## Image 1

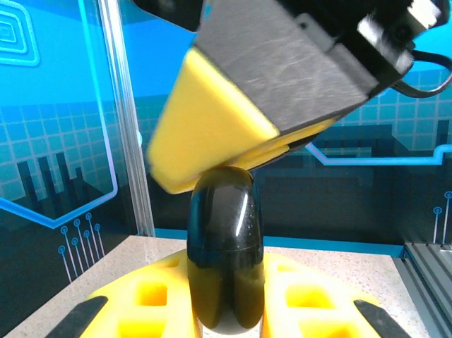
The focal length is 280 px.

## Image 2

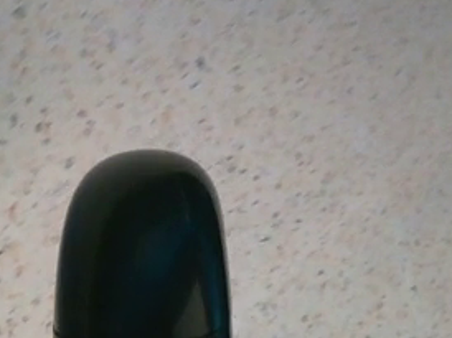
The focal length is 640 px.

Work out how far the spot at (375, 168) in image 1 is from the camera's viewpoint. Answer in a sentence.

The spot at (375, 168) in image 1 is at a depth of 64.8 centimetres.

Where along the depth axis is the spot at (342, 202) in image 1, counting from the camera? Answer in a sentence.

The camera sees the spot at (342, 202) in image 1 at a depth of 69.2 centimetres.

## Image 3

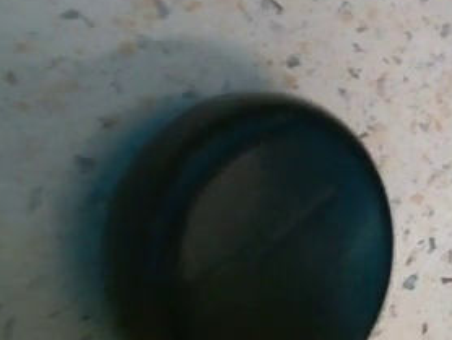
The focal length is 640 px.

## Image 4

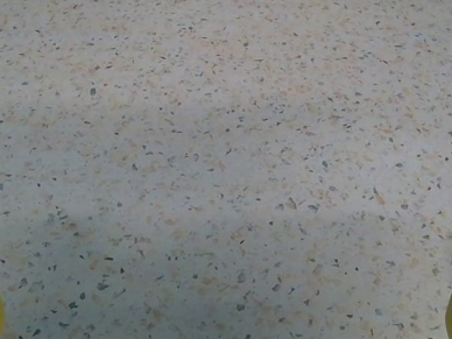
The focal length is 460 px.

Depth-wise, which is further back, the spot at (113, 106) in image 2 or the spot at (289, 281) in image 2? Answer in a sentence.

Out of the spot at (113, 106) in image 2 and the spot at (289, 281) in image 2, the one further from the camera is the spot at (289, 281) in image 2.

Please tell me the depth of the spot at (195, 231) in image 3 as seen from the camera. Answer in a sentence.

The image puts the spot at (195, 231) in image 3 at a depth of 8.3 centimetres.

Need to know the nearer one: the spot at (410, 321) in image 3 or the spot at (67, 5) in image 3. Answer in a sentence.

In the depth comparison of the spot at (410, 321) in image 3 and the spot at (67, 5) in image 3, the closer one is the spot at (67, 5) in image 3.

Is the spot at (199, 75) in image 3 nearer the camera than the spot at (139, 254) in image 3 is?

No

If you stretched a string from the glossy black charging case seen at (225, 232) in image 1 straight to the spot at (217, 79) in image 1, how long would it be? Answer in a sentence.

The glossy black charging case seen at (225, 232) in image 1 and the spot at (217, 79) in image 1 sit about 4.0 centimetres from each other.

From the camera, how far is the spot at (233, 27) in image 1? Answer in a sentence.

The spot at (233, 27) in image 1 lies at roughly 7.7 centimetres from the camera.

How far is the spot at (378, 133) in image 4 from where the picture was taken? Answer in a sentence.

The camera sees the spot at (378, 133) in image 4 at a depth of 23.3 centimetres.

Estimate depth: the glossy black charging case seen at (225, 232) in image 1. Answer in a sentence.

Relative to the camera, the glossy black charging case seen at (225, 232) in image 1 sits at a depth of 6.6 centimetres.

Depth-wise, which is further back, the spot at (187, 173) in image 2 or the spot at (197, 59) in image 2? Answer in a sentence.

Of the spot at (187, 173) in image 2 and the spot at (197, 59) in image 2, the more remote from the camera is the spot at (197, 59) in image 2.

